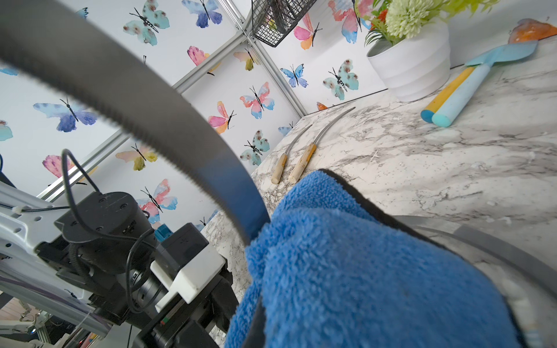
(1) Give me the range from the camera to point (372, 27).
a: 36.1 cm b: 162.2 cm c: 76.5 cm d: 344.0 cm
Solution: a
(2) Give me the range from the camera to point (487, 55).
a: 29.7 cm b: 16.3 cm
Solution: a
(3) Give me the range from the camera to point (283, 130).
a: 25.0 cm b: 166.1 cm c: 88.3 cm d: 47.0 cm
Solution: c
(4) Give me the range from the camera to point (458, 181).
a: 22.3 cm b: 15.6 cm
Solution: a
(5) Give me the range from the camera to point (434, 64).
a: 51.2 cm b: 33.4 cm
Solution: b
